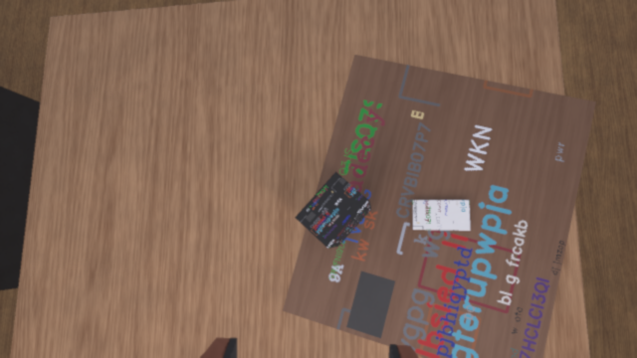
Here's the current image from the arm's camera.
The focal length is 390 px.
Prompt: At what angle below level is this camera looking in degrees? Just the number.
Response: 78

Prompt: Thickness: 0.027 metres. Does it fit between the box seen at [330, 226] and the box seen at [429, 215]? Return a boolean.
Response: True

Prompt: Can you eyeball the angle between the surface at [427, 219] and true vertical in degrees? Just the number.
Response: 90

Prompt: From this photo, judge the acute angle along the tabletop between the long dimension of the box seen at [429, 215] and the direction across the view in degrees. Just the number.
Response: 1

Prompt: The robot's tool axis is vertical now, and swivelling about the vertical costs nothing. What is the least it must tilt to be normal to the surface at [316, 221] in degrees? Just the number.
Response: 0

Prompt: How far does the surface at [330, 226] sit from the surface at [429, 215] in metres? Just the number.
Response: 0.151

